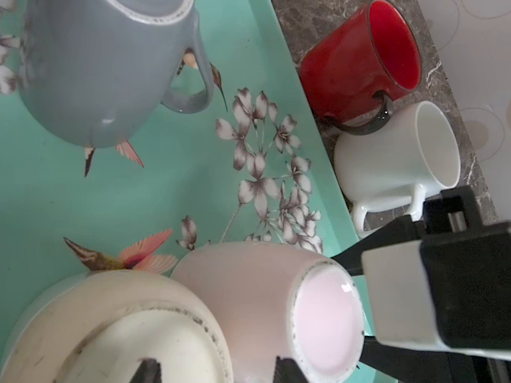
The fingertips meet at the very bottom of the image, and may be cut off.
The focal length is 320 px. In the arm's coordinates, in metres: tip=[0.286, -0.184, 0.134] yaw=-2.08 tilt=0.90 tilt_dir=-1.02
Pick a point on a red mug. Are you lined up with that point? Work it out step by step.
Red mug: pixel (360, 69)
Going straight down, the gripper lands at: (196, 366)
Gap right in the image ≈ 0.184 m
Gap up in the image ≈ 0.200 m
Image right, in the arm's axes = (cos(yaw), sin(yaw)) = (cos(-2.08), sin(-2.08)) = (-0.487, -0.873)
Image up, in the arm's axes = (-sin(yaw), cos(yaw)) = (0.873, -0.487)
Move = gap right · image right + gap up · image up = 0.184 · (-0.487, -0.873) + 0.200 · (0.873, -0.487) = (0.085, -0.258) m
Goal = tip + move = (0.286, -0.184) + (0.085, -0.258) = (0.371, -0.442) m
Length of the move = √(0.085² + (-0.258)²) = 0.272 m
Lined up (within 0.02 m)? 0.272 ≥ 0.02, so no
